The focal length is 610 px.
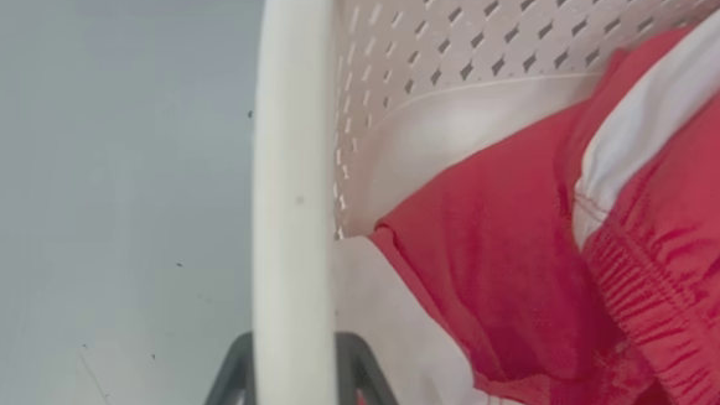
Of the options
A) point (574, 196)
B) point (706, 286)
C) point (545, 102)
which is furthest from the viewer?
point (545, 102)

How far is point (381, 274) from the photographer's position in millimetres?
188

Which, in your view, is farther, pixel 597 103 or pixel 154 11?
pixel 154 11

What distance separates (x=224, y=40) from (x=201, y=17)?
15 mm

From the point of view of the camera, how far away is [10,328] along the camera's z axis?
0.775ft

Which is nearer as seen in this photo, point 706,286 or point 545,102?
point 706,286

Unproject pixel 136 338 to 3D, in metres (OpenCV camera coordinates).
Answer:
(-0.092, 0.056, 0.239)

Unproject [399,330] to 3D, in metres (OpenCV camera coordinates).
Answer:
(0.011, 0.037, 0.175)

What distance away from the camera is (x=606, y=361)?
186mm

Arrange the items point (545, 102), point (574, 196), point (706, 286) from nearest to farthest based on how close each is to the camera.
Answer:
point (706, 286) < point (574, 196) < point (545, 102)

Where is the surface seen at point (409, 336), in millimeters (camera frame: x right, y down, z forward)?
(14, 38, 173)

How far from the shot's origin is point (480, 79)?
23.6 centimetres

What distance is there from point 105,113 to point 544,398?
0.677ft

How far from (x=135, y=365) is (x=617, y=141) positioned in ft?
0.638

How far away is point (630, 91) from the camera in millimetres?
194

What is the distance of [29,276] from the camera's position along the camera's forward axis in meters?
0.241

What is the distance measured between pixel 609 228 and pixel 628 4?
7.8cm

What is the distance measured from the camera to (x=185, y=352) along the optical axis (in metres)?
0.239

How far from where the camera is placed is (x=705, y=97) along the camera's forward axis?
173 millimetres

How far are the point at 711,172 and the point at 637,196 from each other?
0.063 feet

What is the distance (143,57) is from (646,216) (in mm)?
206

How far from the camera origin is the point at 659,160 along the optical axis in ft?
0.568
